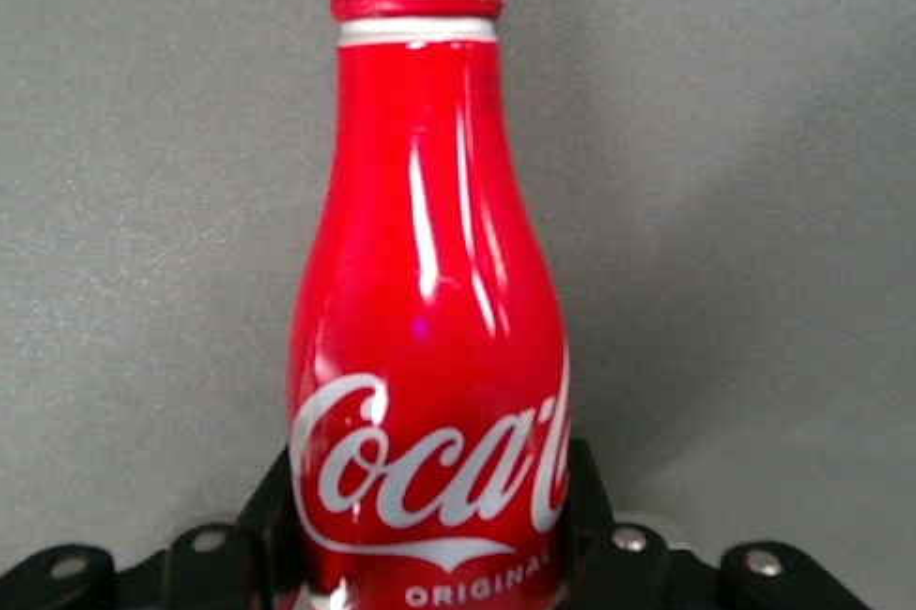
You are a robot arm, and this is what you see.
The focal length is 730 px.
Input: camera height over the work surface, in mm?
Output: 150 mm
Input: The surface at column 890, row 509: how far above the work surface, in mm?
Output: 0 mm
